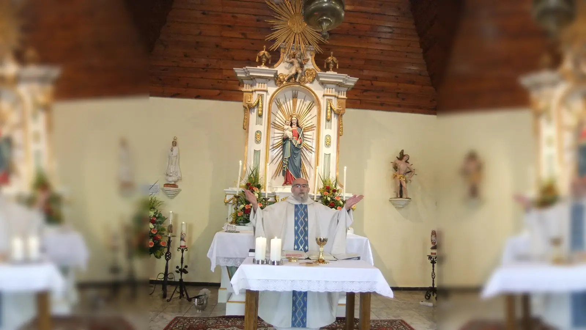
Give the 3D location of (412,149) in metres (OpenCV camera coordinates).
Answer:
(3.20, -0.41, 10.73)

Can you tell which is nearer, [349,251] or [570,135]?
[570,135]

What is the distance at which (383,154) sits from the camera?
1061 cm

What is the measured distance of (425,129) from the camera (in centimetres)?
1094

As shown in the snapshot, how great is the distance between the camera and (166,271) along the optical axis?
8273 millimetres

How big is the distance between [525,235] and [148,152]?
59cm

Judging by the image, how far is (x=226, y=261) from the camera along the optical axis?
21.7ft

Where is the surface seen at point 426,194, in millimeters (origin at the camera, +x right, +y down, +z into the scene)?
(3552, 792, 10656)

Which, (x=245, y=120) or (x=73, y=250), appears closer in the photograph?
(x=73, y=250)

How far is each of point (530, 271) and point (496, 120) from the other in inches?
6.9

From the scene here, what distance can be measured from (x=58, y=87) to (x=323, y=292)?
17.5ft

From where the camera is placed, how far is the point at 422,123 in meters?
10.9

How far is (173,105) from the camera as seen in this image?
10242 millimetres

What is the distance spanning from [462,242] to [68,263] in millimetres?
489

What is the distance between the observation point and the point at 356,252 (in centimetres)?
690

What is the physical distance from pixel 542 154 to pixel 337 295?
5348 millimetres

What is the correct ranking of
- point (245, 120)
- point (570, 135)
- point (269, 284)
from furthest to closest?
point (245, 120)
point (269, 284)
point (570, 135)

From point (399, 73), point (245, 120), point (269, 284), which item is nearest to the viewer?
point (269, 284)

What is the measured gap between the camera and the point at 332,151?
8773mm

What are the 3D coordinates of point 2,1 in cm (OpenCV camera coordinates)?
(-32, -18, 44)

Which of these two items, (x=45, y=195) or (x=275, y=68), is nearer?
(x=45, y=195)

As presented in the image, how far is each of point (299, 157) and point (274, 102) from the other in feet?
4.63

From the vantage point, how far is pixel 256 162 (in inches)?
336
